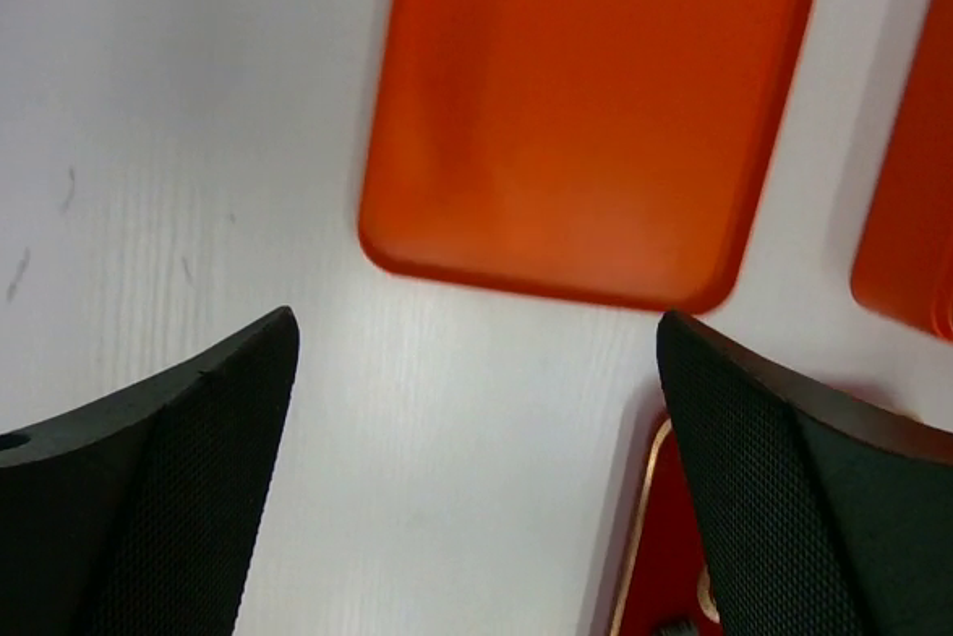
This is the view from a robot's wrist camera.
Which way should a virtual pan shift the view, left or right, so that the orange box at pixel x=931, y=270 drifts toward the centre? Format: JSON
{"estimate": "right"}
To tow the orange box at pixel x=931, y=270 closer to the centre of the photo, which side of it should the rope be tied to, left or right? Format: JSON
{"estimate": "left"}
